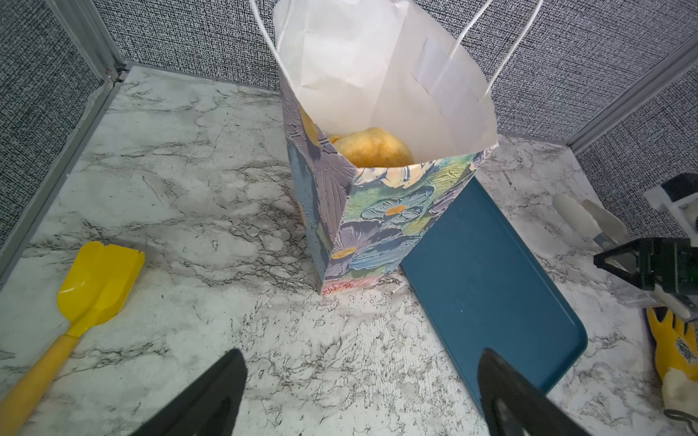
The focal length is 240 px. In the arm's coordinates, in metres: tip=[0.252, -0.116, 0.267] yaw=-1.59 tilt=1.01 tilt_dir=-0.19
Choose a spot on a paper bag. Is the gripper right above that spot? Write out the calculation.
Paper bag: pixel (377, 211)
Spot straight below the gripper: (305, 370)
Error right in the picture ≈ 0.027 m
Error up in the picture ≈ 0.095 m
Picture right, in the arm's axes = (cos(yaw), sin(yaw)) = (cos(-1.59), sin(-1.59)) = (-0.019, -1.000)
Picture up, in the arm's axes = (-sin(yaw), cos(yaw)) = (1.000, -0.019)
Move = error right · picture right + error up · picture up = 0.027 · (-0.019, -1.000) + 0.095 · (1.000, -0.019) = (0.094, -0.029) m
Target = tip + move = (0.252, -0.116) + (0.094, -0.029) = (0.346, -0.145) m
Distance to move = √(0.094² + (-0.029)²) = 0.098 m
Lined up (within 0.02 m)? 0.098 ≥ 0.02, so no
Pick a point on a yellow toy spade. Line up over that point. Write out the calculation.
Yellow toy spade: pixel (98, 279)
Spot straight below the gripper: (305, 370)
Error right in the picture ≈ -0.254 m
Error up in the picture ≈ 0.091 m
Picture right, in the arm's axes = (cos(yaw), sin(yaw)) = (cos(-1.59), sin(-1.59)) = (-0.019, -1.000)
Picture up, in the arm's axes = (-sin(yaw), cos(yaw)) = (1.000, -0.019)
Move = error right · picture right + error up · picture up = -0.254 · (-0.019, -1.000) + 0.091 · (1.000, -0.019) = (0.096, 0.252) m
Target = tip + move = (0.252, -0.116) + (0.096, 0.252) = (0.348, 0.136) m
Distance to move = √(0.096² + 0.252²) = 0.270 m
Lined up to begin with (within 0.02 m)? 0.270 ≥ 0.02, so no
